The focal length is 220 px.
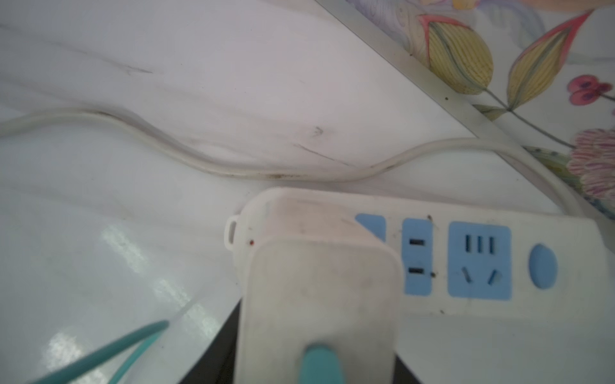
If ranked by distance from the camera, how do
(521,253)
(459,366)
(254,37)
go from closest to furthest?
(521,253) → (459,366) → (254,37)

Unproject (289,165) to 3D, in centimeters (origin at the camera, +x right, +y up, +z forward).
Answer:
(-0.7, 1.1, 13.7)

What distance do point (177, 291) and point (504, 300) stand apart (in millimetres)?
164

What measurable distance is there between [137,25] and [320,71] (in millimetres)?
128

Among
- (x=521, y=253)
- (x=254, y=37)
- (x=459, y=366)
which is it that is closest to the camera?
(x=521, y=253)

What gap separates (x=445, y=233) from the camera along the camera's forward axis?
0.329 ft

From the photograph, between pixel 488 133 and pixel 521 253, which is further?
pixel 488 133

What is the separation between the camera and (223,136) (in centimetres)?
13.7

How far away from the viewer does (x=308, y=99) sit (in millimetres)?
148

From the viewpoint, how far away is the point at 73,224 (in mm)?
119

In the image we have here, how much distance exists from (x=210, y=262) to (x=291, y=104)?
0.10 metres

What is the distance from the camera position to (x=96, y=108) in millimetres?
132

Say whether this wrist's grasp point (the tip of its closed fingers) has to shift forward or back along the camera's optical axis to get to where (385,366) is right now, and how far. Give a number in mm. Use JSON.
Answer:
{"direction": "back", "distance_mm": 45}

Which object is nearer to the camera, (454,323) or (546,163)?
(454,323)

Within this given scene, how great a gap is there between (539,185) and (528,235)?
83 mm

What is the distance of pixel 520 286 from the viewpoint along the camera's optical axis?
0.10m

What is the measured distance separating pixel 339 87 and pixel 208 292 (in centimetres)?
14.8

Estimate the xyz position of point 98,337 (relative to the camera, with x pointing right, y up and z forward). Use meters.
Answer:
(-0.104, -0.074, 0.111)

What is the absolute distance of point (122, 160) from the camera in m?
0.13

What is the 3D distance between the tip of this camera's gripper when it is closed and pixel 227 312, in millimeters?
50

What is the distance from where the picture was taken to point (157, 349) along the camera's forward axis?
0.11 meters

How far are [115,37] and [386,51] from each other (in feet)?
0.63

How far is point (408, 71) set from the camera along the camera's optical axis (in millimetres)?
167

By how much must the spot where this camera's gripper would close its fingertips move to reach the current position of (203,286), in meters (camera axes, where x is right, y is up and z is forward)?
(-0.055, -0.003, 0.025)

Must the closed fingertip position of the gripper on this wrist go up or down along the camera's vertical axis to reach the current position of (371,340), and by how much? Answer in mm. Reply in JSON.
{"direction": "up", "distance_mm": 17}

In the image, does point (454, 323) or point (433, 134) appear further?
point (433, 134)

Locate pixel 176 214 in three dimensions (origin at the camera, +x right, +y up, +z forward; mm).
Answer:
(-72, -17, 125)
